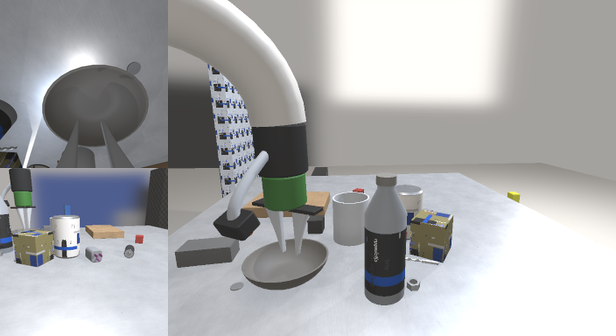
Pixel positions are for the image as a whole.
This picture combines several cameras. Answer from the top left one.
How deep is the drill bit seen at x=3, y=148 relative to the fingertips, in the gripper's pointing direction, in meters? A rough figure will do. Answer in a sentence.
The remaining forward travel before the fingers are even with the drill bit seen at x=3, y=148 is 0.04 m.
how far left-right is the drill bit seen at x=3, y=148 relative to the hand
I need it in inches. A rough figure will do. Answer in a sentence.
Laterally, the drill bit seen at x=3, y=148 lies away from the gripper tips by 7 in left.
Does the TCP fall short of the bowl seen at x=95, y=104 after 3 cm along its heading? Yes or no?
yes
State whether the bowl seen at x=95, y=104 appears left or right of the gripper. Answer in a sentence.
In the photo, the bowl seen at x=95, y=104 is found to the right of the gripper.
